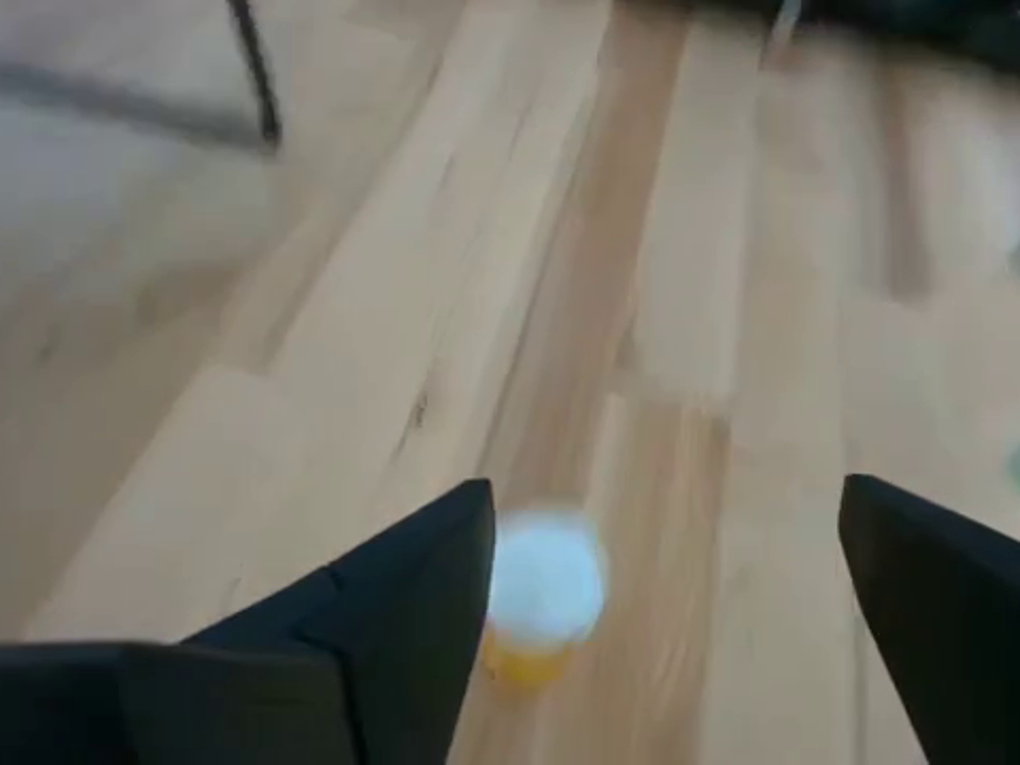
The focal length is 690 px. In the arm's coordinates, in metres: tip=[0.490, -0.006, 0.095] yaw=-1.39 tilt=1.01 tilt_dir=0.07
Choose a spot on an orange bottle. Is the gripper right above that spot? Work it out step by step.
Orange bottle: pixel (536, 602)
Going straight down, the gripper lands at: (580, 678)
Error right in the image ≈ -0.018 m
Error up in the image ≈ -0.002 m
Image right, in the arm's axes = (cos(yaw), sin(yaw)) = (cos(-1.39), sin(-1.39)) = (0.180, -0.984)
Image up, in the arm's axes = (-sin(yaw), cos(yaw)) = (0.984, 0.180)
Move = error right · image right + error up · image up = -0.018 · (0.180, -0.984) + (-0.002) · (0.984, 0.180) = (-0.005, 0.017) m
Goal = tip + move = (0.490, -0.006) + (-0.005, 0.017) = (0.485, 0.011) m
Distance to move = √((-0.005)² + 0.017²) = 0.018 m
Lined up (within 0.02 m)? 0.018 < 0.02, so yes
